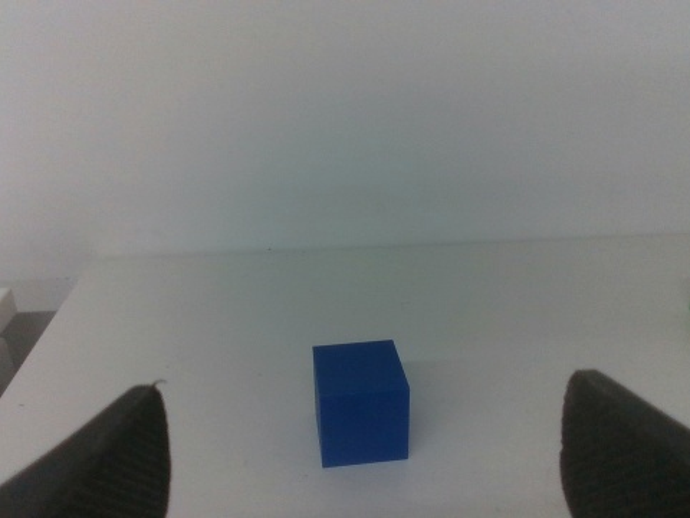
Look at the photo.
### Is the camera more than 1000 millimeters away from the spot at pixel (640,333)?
Nope

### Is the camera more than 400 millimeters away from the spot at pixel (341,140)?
Yep

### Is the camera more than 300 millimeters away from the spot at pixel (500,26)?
Yep

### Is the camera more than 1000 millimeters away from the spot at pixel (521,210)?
Nope

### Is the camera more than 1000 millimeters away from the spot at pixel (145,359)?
Nope

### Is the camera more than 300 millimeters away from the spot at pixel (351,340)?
Yep

